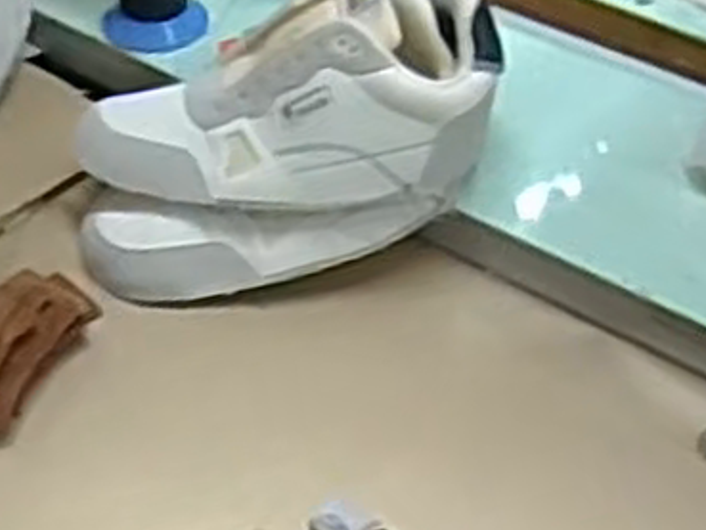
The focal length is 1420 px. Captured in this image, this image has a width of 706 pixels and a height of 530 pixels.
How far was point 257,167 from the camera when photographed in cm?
77.6

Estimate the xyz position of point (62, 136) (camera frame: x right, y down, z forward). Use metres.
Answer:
(-0.182, -0.080, 0.885)

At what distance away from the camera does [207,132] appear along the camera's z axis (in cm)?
78.6

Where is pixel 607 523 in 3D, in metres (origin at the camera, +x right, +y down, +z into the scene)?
(0.119, 0.121, 0.665)

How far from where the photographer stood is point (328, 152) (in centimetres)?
76.5

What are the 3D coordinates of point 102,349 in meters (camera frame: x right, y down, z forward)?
(-0.135, 0.045, 0.760)

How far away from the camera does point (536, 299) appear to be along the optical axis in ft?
2.502

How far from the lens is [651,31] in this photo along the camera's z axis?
2.977 feet

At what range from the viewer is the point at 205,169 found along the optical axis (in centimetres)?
78.3

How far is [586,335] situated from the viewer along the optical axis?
0.744 metres

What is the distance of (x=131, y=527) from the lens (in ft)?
2.209

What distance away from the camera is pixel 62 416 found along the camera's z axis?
0.723 metres
